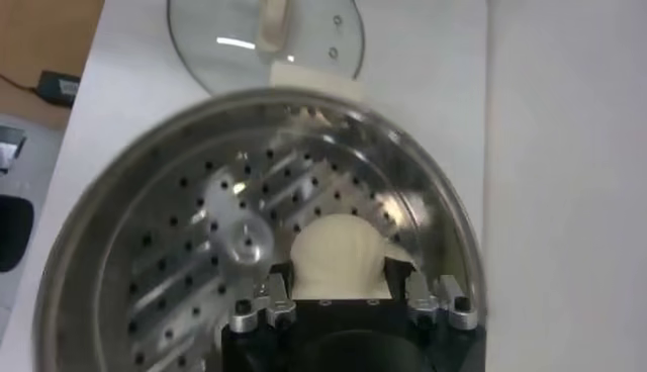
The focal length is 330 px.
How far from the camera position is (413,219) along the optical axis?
1.005 ft

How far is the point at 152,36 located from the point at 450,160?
470 mm

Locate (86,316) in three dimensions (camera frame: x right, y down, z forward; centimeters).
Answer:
(-16.7, 8.7, 22.9)

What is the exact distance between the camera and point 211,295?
27.0cm

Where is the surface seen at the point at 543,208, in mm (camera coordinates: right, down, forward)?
(308, 23, 468)

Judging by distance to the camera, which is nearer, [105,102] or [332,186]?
[332,186]

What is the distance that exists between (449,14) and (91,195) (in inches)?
24.15

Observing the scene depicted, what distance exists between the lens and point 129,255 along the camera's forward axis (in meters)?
0.258

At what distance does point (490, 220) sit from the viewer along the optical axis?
51.5 centimetres

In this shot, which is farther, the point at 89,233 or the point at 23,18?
the point at 23,18

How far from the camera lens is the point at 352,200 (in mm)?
318

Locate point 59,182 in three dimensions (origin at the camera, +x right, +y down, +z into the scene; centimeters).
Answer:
(-31.3, -1.1, 38.7)

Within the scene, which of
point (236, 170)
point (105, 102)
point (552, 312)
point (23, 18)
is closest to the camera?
point (236, 170)

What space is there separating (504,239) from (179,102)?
1.655 ft

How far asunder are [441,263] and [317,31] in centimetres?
39.7

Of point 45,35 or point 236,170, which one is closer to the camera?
point 236,170

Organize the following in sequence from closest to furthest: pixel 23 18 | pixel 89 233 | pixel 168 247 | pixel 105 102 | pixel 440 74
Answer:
pixel 89 233 → pixel 168 247 → pixel 105 102 → pixel 440 74 → pixel 23 18

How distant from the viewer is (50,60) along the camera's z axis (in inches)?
40.49

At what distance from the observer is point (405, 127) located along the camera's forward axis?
517mm

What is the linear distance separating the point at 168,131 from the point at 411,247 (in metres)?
0.221

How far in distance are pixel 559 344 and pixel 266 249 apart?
440mm

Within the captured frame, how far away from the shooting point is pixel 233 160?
296 mm

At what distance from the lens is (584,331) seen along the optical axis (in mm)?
430
